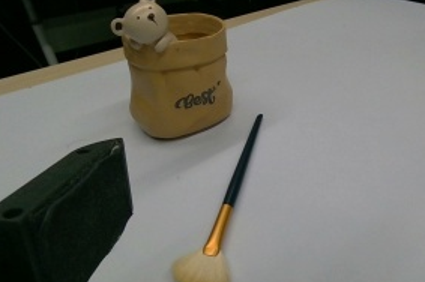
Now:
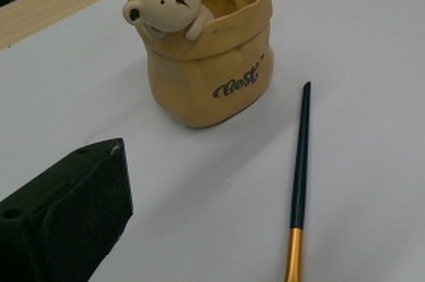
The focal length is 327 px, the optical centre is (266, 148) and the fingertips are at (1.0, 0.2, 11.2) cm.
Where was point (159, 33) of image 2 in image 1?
[136, 46]
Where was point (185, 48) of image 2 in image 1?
[154, 60]
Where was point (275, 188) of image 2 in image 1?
[218, 180]
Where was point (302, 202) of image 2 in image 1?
[238, 187]
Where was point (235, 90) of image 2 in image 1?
[194, 105]
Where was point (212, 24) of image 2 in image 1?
[175, 44]
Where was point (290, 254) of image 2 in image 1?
[217, 222]
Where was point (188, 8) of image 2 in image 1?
[156, 25]
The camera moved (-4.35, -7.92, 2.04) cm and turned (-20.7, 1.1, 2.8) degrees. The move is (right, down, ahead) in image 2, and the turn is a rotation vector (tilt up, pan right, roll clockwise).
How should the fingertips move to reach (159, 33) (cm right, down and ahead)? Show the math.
Same point in image 1: (136, 46)
Lens distortion: small
With the camera's turn undone = (136, 46) rotated by (20.7, -1.1, -2.8) degrees = (91, -101)
Shift in y = -101 - 33 = -134 px
Pixels from centre = -101 - 148 = -249 px
Depth = (focal length · move down - pixels from centre · move ahead) / shift = (327 · (-7.92) - (-249) · 2.04) / (-134) = (-2589.84 - (-507.96)) / (-134) = -2081.88 / (-134) = 15.5 cm
Right of the camera = (x - centre x) · depth / focal length = (159 - 266) · 15.5 / 327 = -5.1 cm
Down from the camera = (y - centre y) · depth / focal length = (33 - 148) · 15.5 / 327 = -5.5 cm
From the fingertips = (right, down, depth) - fingertips = (-5.1, -5.5, 15.5) - (1.0, 0.2, 11.2) = (-6.1, -5.7, 4.3) cm
If I closed now, would that point be between the fingertips? no
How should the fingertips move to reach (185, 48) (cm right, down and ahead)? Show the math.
Same point in image 1: (154, 60)
Lens distortion: small
With the camera's turn undone = (154, 60) rotated by (20.7, -1.1, -2.8) degrees = (117, -81)
Shift in y = -81 - 48 = -129 px
Pixels from centre = -81 - 148 = -229 px
Depth = (focal length · move down - pixels from centre · move ahead) / shift = (327 · (-7.92) - (-229) · 2.04) / (-129) = (-2589.84 - (-467.16)) / (-129) = -2122.68 / (-129) = 16.5 cm
Right of the camera = (x - centre x) · depth / focal length = (185 - 266) · 16.5 / 327 = -4.1 cm
Down from the camera = (y - centre y) · depth / focal length = (48 - 148) · 16.5 / 327 = -5.0 cm
From the fingertips = (right, down, depth) - fingertips = (-4.1, -5.0, 16.5) - (1.0, 0.2, 11.2) = (-5.1, -5.2, 5.3) cm
If I closed now, would that point be between the fingertips? no
